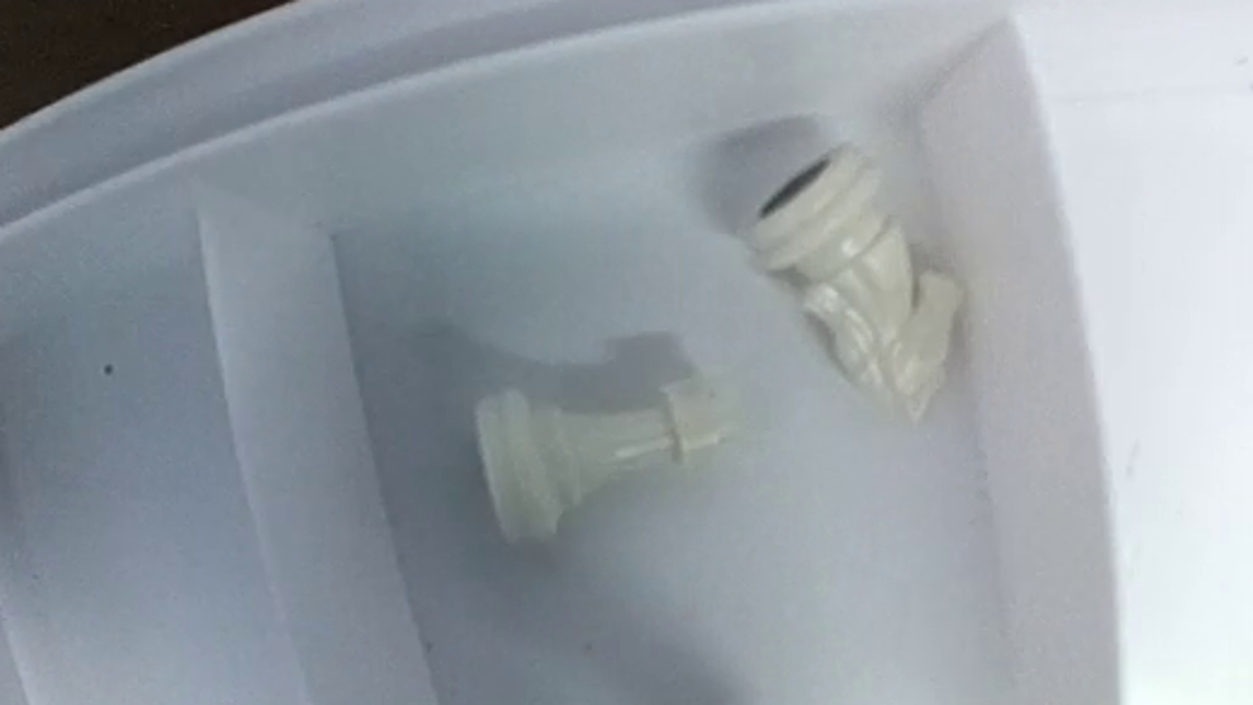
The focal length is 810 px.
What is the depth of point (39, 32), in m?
0.100
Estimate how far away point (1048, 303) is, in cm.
7.6
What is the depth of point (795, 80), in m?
0.080
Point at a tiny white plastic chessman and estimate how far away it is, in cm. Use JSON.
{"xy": [546, 455], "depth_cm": 10.1}
